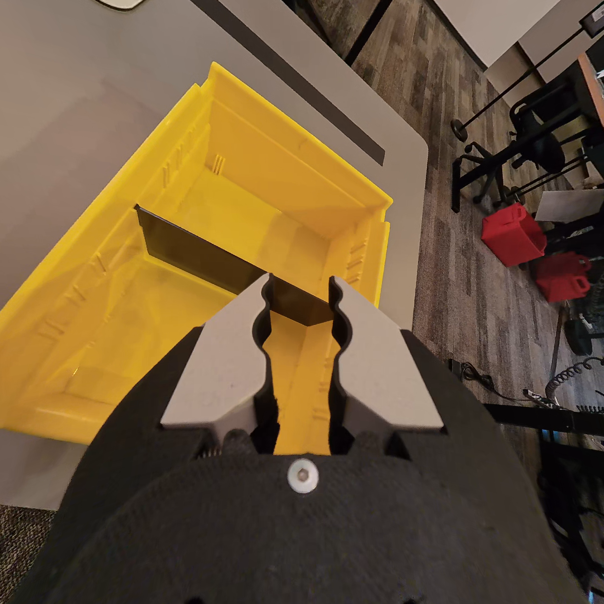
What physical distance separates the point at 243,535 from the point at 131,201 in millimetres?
201

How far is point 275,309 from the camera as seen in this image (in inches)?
11.15

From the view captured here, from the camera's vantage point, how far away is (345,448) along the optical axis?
223 millimetres

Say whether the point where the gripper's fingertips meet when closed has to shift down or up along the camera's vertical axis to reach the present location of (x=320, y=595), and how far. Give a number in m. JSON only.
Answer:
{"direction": "down", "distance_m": 0.058}

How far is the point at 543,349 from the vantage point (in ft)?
7.372

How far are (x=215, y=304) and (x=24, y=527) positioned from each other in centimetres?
85.0

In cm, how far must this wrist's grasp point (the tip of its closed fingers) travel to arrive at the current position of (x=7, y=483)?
23.9

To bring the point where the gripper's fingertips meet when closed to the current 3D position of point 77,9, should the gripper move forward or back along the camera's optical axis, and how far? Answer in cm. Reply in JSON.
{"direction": "forward", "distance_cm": 12.1}

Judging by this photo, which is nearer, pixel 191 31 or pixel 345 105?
pixel 191 31

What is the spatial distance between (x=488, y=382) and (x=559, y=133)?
4.432 meters

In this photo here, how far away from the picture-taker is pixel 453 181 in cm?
220.8

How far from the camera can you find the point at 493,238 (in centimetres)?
211.0

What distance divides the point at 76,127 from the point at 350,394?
348mm

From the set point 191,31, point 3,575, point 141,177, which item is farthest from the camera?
point 3,575

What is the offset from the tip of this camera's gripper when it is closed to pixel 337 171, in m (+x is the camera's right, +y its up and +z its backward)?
(0.037, 0.122, -0.113)

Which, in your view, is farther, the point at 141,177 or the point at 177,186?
the point at 177,186

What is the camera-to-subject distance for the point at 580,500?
1.818m

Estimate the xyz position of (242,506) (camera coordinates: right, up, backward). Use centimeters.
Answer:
(-1.1, -3.7, -4.5)

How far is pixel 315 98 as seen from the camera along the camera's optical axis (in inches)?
17.15

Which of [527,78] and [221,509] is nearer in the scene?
[221,509]

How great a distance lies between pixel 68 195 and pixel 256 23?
16.62 inches

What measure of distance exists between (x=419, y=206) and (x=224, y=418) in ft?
1.837

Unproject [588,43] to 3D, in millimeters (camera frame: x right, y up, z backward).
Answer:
(4709, 4254, -4171)

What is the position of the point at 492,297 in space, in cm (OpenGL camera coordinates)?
(151.5, 3.4, -201.5)

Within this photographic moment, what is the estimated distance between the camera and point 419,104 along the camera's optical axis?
7.463ft

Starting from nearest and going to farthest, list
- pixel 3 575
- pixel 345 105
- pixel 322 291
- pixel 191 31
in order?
pixel 322 291 < pixel 191 31 < pixel 345 105 < pixel 3 575

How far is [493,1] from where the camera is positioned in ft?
9.552
